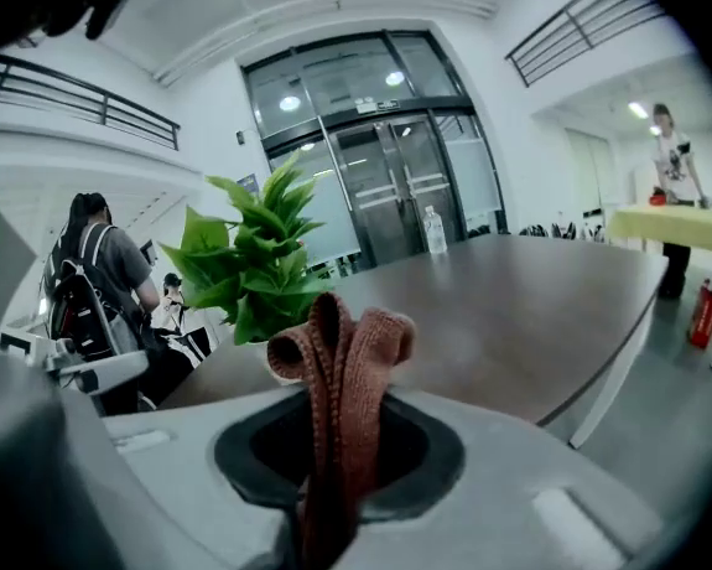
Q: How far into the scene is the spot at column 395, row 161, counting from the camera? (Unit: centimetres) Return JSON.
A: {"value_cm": 247}
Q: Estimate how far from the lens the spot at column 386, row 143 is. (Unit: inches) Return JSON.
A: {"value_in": 94}
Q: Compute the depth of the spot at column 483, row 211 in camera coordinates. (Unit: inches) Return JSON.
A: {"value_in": 109}
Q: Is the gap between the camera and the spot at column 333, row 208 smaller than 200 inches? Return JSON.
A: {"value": true}
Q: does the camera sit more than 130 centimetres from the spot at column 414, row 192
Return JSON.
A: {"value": true}
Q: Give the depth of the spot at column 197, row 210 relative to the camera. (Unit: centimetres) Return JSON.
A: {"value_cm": 212}
